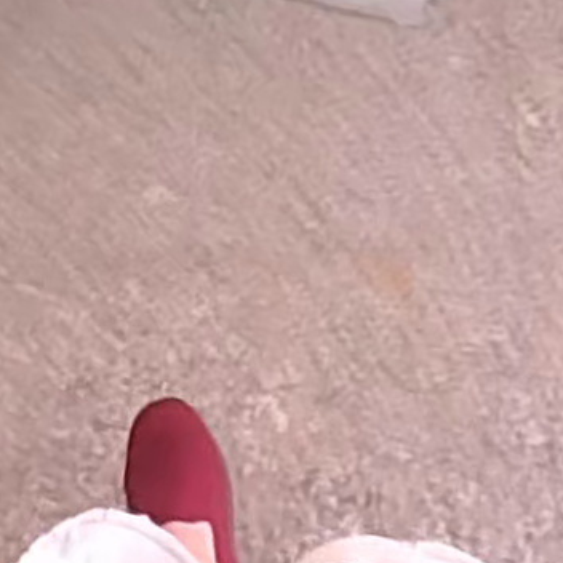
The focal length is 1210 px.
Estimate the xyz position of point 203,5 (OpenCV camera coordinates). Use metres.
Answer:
(-0.093, -0.330, 1.445)

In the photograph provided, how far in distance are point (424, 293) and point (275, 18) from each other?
1.456 ft

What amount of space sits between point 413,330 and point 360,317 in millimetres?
50

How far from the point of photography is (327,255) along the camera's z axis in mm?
1178

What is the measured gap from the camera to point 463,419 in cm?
105.2

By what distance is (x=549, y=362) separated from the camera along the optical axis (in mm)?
1090

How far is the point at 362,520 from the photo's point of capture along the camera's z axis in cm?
99.6

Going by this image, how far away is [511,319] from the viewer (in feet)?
3.684

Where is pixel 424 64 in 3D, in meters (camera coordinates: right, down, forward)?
(0.159, -0.241, 1.357)

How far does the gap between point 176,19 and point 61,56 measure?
0.475 feet

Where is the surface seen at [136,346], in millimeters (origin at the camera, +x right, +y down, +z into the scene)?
(-134, 60, 1113)

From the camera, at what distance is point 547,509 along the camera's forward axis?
99.5 centimetres

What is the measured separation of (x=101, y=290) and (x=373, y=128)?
1.133 feet

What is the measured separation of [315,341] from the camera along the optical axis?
3.645ft

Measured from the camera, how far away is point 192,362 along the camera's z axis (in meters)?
1.099

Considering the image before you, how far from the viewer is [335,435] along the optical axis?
1.047 meters

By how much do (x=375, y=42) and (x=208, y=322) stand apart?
1.450 ft

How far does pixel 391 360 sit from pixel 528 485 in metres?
0.167
